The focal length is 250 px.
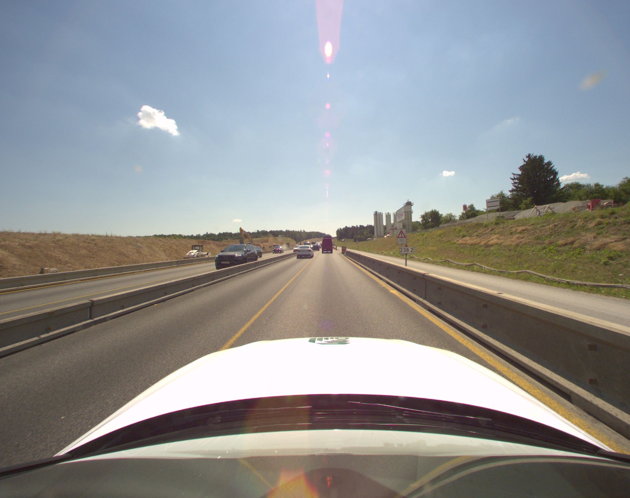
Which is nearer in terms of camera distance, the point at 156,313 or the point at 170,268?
the point at 156,313

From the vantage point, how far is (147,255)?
173 ft

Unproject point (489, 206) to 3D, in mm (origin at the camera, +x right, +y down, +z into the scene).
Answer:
(20168, -4895, 27757)

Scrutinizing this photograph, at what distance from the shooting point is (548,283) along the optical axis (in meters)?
9.05

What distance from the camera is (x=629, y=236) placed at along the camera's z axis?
11518mm

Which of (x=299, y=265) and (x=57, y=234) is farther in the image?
(x=57, y=234)

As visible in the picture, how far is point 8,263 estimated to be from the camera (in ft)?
100

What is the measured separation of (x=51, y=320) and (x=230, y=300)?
11.1 ft

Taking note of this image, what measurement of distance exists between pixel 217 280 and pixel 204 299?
337 centimetres

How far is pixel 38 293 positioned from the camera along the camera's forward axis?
9042 millimetres

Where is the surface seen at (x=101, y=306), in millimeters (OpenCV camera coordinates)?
(-4431, 1181, 5418)

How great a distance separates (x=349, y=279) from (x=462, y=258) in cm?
1498

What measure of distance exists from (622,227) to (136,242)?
7033cm

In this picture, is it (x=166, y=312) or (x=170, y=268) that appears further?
(x=170, y=268)

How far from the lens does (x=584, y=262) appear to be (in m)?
11.4

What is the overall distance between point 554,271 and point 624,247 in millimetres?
2926

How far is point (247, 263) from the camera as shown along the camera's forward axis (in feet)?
48.7

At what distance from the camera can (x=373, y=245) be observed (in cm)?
6698

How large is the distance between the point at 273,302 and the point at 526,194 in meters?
94.6

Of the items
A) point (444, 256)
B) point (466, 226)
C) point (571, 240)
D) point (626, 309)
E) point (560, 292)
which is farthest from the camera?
point (466, 226)

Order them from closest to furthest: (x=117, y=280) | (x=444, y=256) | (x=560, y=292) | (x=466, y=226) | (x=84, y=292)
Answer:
(x=560, y=292) → (x=84, y=292) → (x=117, y=280) → (x=444, y=256) → (x=466, y=226)

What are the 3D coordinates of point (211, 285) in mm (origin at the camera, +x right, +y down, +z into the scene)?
(-4038, 1414, 9958)

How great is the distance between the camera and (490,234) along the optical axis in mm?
22720
